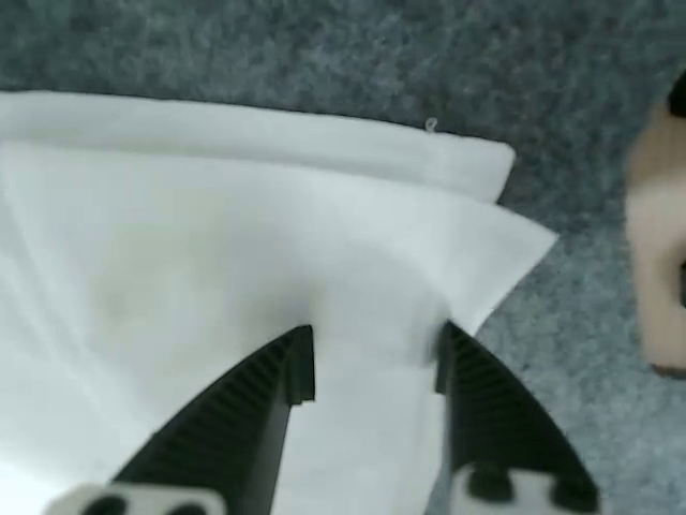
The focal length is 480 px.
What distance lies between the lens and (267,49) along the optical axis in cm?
9.5

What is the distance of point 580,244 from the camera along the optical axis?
0.389 feet

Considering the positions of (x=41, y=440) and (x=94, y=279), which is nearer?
(x=94, y=279)

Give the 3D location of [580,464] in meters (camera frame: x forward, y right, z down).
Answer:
(0.076, 0.038, 0.032)

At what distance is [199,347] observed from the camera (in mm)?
127

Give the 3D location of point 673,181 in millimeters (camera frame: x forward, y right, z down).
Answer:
(116, 79, -18)

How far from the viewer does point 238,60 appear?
3.76 inches

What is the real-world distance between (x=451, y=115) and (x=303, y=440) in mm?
100

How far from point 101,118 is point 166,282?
1.56 inches

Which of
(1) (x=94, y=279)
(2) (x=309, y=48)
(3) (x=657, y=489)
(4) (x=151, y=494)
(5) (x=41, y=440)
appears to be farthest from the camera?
(3) (x=657, y=489)

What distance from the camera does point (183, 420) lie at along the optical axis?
3.61 inches

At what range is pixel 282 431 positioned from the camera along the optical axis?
0.109 metres

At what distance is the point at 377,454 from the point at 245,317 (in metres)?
0.062

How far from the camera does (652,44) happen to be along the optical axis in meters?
0.098

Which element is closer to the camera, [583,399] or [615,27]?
[615,27]

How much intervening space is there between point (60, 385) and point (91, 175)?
0.203ft

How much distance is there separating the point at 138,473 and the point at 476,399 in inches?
2.43

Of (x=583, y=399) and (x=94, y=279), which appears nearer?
(x=94, y=279)

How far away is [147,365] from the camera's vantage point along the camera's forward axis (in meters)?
0.129

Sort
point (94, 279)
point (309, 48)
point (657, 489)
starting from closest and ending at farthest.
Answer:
1. point (309, 48)
2. point (94, 279)
3. point (657, 489)

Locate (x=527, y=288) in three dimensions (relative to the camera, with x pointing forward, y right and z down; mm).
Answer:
(123, 48, 7)

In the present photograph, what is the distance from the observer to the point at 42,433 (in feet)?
0.457

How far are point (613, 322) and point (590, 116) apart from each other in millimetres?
57
